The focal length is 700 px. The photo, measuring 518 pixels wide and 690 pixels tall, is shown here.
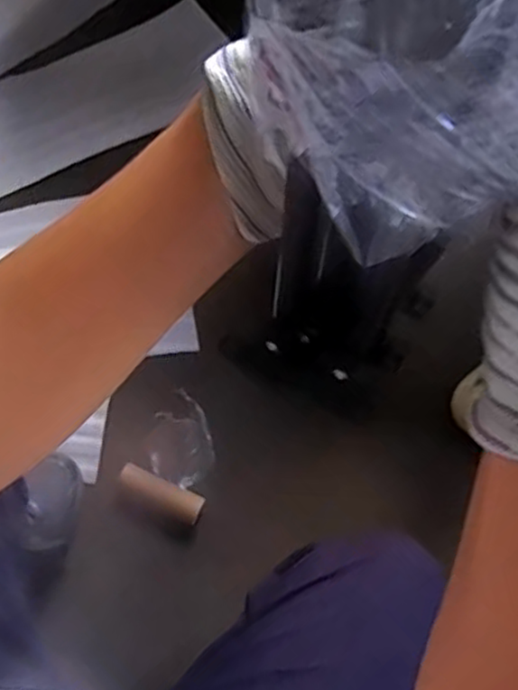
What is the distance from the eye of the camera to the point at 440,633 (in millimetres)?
257

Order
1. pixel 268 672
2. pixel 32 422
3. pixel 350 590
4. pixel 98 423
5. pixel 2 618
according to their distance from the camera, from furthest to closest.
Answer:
pixel 98 423, pixel 350 590, pixel 268 672, pixel 2 618, pixel 32 422

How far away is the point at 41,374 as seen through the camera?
26.6 cm

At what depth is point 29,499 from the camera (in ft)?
2.384

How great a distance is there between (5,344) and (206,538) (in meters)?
0.604

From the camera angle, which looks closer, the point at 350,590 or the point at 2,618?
the point at 2,618

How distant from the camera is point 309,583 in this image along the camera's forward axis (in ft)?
1.960

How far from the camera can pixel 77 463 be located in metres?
0.823

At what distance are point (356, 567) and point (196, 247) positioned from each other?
427 mm

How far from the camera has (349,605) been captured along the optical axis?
1.848ft

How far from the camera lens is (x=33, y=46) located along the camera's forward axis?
1.039 m

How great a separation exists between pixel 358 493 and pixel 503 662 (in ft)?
1.875

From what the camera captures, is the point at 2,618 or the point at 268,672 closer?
the point at 2,618

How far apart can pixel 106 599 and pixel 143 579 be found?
0.052 metres

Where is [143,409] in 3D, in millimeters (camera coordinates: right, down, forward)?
(-145, 84, 864)

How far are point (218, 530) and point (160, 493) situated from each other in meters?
0.090

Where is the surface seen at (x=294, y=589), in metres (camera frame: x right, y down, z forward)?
(0.031, 0.217, 0.595)

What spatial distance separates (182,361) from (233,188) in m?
0.651

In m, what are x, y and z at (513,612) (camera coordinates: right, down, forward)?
(0.086, 0.092, 0.235)

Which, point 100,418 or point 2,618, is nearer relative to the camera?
point 2,618

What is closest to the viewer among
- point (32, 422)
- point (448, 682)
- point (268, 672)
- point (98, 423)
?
point (448, 682)

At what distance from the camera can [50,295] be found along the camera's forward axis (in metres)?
0.264

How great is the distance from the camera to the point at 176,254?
25.7 centimetres
